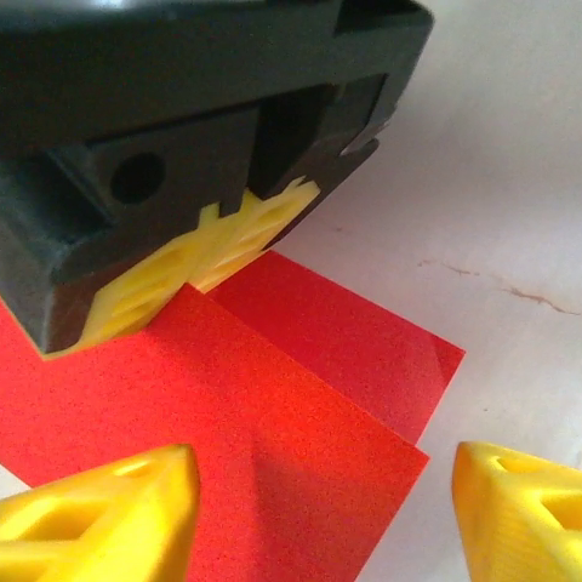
**Question:** Robot, how far are your fingertips from the sheet at (281, 424)?
**Answer:** 1.2 centimeters

